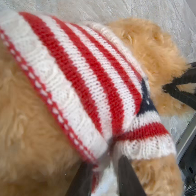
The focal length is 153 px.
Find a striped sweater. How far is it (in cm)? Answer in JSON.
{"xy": [82, 77], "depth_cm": 9.3}
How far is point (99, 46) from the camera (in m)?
0.107
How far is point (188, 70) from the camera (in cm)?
14.3
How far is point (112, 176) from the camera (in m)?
0.212
